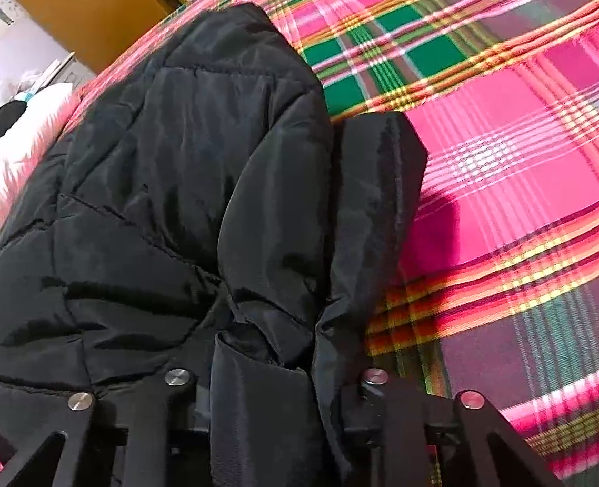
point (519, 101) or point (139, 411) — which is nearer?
point (139, 411)

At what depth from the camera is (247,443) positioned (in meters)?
0.066

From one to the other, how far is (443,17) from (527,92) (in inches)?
4.34

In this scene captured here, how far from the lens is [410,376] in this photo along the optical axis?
11.8cm

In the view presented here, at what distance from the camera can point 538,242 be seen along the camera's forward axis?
11.0cm

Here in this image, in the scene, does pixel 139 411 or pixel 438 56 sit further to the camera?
pixel 438 56

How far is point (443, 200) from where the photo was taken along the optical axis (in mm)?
143

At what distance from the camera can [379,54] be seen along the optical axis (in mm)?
211

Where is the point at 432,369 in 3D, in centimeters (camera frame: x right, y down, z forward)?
(5.4, 5.0, 11.4)

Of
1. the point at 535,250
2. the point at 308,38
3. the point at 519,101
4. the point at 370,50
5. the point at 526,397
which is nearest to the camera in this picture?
the point at 526,397

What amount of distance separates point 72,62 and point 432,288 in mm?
1970

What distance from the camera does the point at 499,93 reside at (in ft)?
0.474

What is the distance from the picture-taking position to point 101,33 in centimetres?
162.3

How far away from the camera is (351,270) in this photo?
3.86 inches

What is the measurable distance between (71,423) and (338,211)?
0.099 m

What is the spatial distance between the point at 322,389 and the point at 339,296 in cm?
2.9

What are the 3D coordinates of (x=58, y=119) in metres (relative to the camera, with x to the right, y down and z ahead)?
(-0.824, -0.430, 0.825)

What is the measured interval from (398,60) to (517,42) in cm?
9.1

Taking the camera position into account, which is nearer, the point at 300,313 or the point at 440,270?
the point at 300,313

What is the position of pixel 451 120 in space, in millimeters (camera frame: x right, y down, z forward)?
(86, -68, 157)

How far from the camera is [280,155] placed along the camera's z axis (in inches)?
3.89

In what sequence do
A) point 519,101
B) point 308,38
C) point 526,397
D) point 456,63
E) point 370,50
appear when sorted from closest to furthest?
point 526,397 < point 519,101 < point 456,63 < point 370,50 < point 308,38

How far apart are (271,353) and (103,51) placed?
262.5 centimetres
